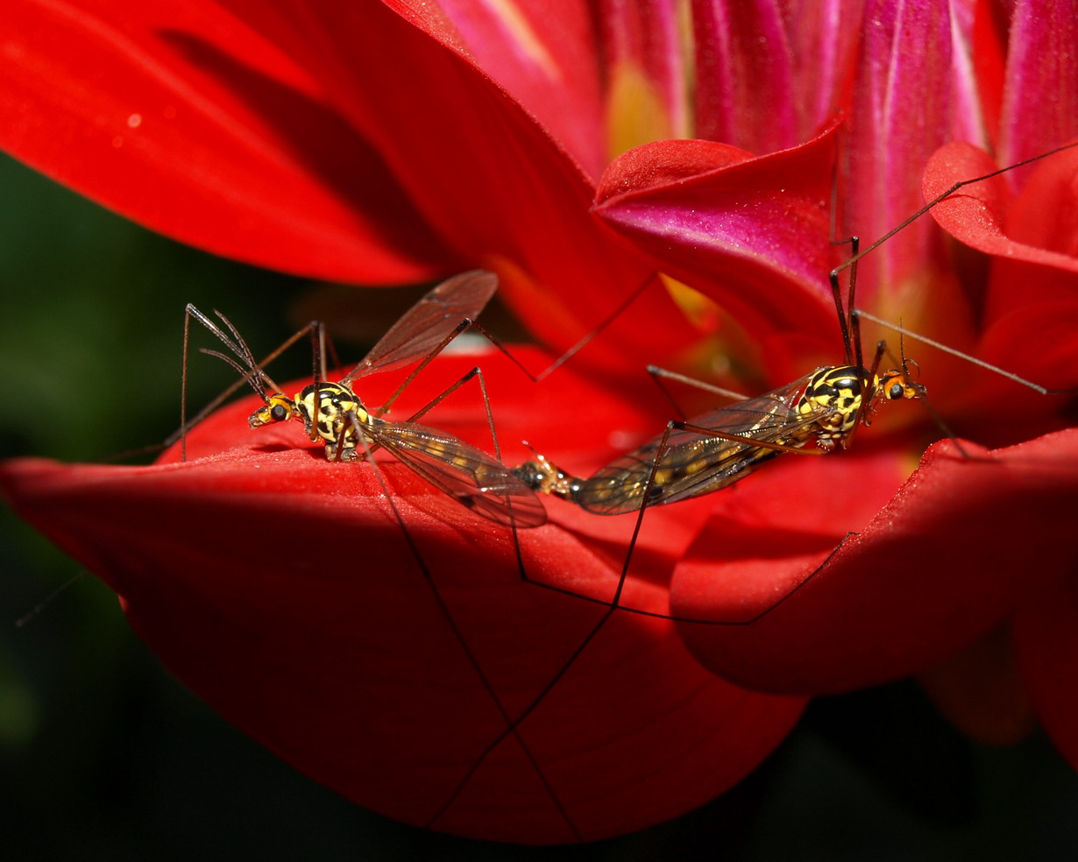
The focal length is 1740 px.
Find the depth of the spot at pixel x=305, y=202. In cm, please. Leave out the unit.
9.1
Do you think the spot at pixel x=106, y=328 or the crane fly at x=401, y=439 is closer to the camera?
crane fly at x=401, y=439
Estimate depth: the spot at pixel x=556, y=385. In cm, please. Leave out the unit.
9.2
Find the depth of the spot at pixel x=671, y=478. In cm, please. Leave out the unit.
8.6
